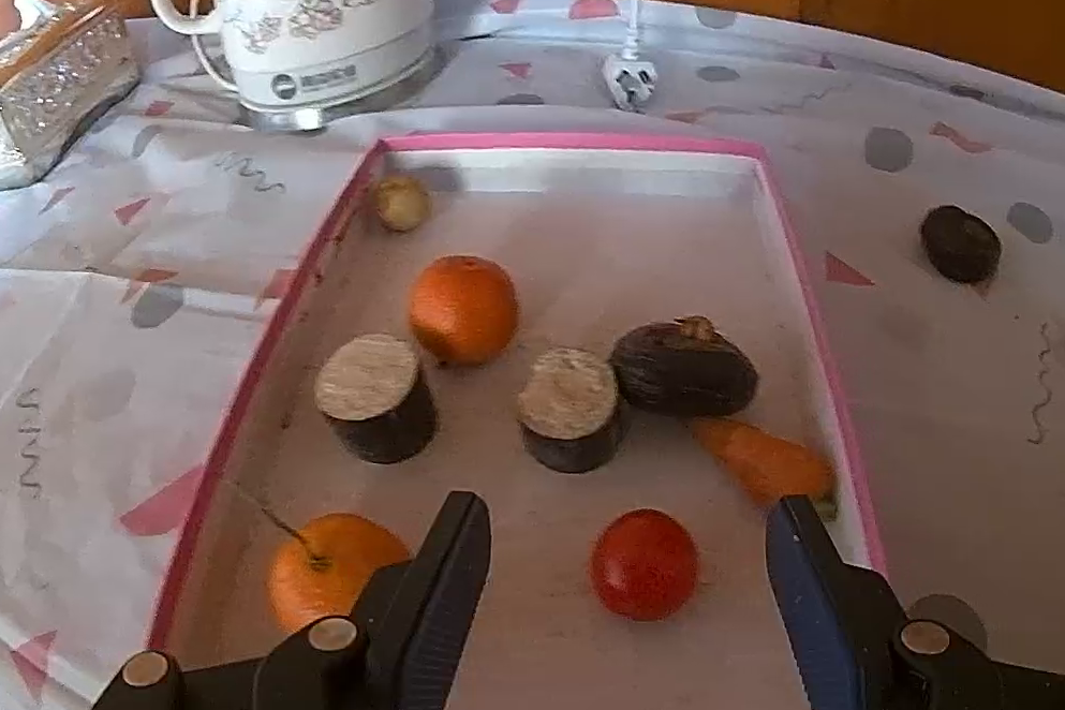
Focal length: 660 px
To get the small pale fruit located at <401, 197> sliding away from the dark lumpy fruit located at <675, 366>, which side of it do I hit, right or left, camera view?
Right
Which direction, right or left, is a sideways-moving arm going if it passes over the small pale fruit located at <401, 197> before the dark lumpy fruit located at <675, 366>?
Right
